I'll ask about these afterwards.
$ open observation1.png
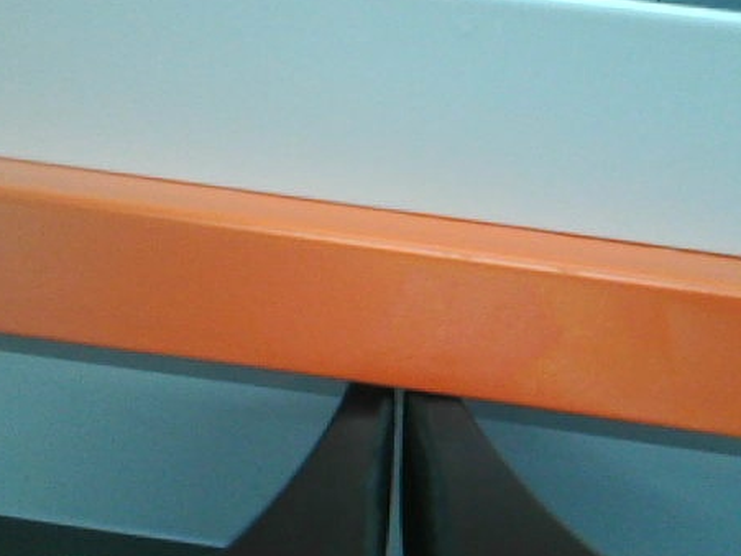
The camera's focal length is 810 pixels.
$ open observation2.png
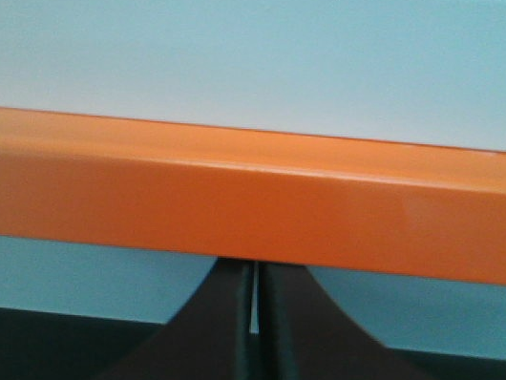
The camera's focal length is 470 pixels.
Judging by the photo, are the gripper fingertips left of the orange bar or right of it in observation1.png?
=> left
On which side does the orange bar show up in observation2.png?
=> right
